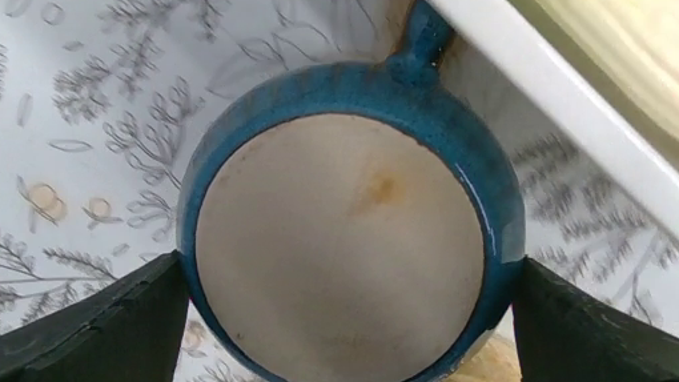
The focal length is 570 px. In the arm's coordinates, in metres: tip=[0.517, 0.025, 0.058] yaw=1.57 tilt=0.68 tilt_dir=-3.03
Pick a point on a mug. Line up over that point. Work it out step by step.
Mug: pixel (342, 253)
Going straight down, the gripper lands at: (347, 271)
Offset right in the picture ≈ 0.002 m
Offset up in the picture ≈ 0.013 m
Picture right, in the arm's axes = (cos(yaw), sin(yaw)) = (cos(1.57), sin(1.57)) = (0.001, 1.000)
Picture up, in the arm's axes = (-sin(yaw), cos(yaw)) = (-1.000, 0.001)
Move = offset right * picture right + offset up * picture up = 0.002 * (0.001, 1.000) + 0.013 * (-1.000, 0.001) = (-0.013, 0.002) m
Goal = tip + move = (0.517, 0.025) + (-0.013, 0.002) = (0.504, 0.027) m
Distance to move = sqrt((-0.013)^2 + 0.002^2) = 0.013 m
Lined up to begin with (within 0.02 m)? 0.013 < 0.02, so yes
